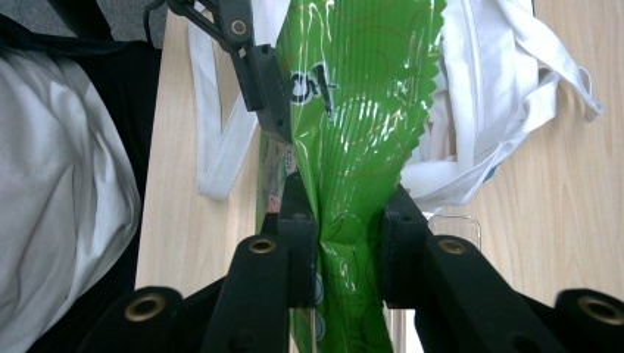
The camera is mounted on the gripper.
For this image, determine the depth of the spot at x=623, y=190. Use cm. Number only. 33.9
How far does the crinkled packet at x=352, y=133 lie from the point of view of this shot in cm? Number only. 7.8
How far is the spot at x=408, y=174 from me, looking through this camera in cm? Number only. 25.1
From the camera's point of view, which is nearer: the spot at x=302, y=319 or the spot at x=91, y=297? spot at x=302, y=319
